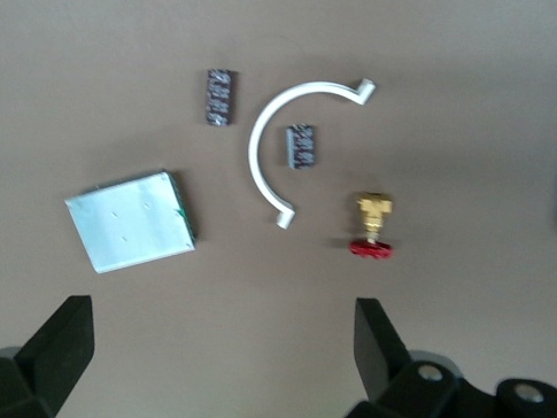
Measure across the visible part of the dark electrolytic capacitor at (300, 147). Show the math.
Physical size ~ 5.0 cm
Edge pixels: (300, 124), (300, 168)
Apparent size = 168 - 124 = 44 px
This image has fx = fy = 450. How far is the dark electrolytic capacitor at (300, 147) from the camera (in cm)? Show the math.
Depth = focal length * physical size / apparent size = 450 * 5.0 / 44 = 51.1 cm
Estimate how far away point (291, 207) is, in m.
0.55
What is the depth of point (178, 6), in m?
0.50
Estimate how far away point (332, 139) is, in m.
0.53
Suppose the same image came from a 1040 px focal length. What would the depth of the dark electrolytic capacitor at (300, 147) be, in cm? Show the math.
Depth = focal length * physical size / apparent size = 1040 * 5.0 / 44 = 118.2 cm
